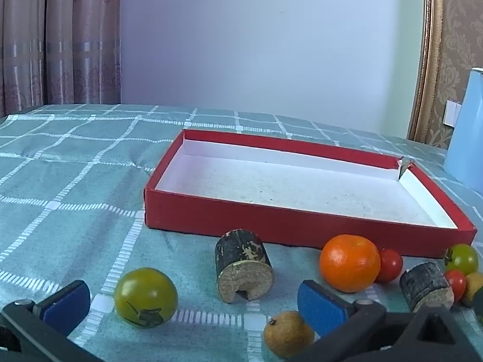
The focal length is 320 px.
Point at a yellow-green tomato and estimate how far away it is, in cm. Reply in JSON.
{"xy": [145, 297], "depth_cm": 15.1}
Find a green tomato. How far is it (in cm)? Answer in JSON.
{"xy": [461, 256], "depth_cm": 18.7}
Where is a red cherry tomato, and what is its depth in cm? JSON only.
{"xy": [390, 258], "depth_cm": 19.3}
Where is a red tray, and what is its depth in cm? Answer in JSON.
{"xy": [296, 193], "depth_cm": 31.7}
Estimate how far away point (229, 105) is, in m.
1.20
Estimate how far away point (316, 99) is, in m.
1.07
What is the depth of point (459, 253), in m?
0.19
